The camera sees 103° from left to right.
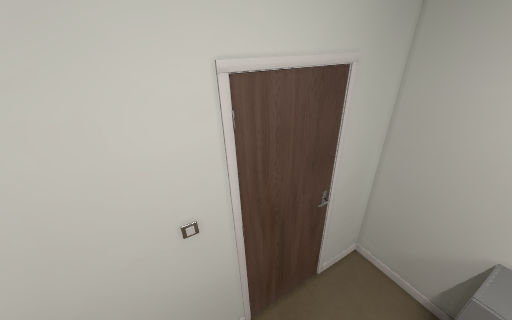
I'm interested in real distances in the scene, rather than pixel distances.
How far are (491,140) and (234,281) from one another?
6.126 ft

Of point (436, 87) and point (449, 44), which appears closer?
point (449, 44)

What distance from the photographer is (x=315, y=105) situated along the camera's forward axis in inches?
47.65

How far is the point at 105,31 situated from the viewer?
640mm

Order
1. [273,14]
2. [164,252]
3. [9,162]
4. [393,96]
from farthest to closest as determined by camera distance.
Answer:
[393,96]
[164,252]
[273,14]
[9,162]

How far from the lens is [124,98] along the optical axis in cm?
73.2

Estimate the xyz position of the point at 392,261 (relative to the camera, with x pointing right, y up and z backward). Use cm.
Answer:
(134.4, -99.9, -201.5)

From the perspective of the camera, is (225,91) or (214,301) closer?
(225,91)

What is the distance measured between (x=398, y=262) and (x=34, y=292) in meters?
2.570

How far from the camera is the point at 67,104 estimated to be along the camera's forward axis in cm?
66.2

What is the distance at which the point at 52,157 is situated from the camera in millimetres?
695

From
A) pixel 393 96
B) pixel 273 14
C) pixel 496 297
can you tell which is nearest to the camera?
pixel 273 14

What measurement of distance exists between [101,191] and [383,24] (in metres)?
1.718

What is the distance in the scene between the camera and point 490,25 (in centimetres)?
111.0

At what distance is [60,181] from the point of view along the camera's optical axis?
0.732 metres

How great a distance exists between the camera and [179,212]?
102.8cm

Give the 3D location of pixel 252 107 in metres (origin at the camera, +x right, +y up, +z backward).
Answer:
(-0.017, 0.258, -1.006)

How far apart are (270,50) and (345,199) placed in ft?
4.728

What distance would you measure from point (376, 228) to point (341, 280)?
24.97 inches

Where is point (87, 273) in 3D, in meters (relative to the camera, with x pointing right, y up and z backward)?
(-0.752, -0.506, -0.913)

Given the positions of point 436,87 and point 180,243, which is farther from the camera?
point 436,87

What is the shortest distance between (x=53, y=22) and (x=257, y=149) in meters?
0.862

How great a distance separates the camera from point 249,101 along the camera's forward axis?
38.77 inches
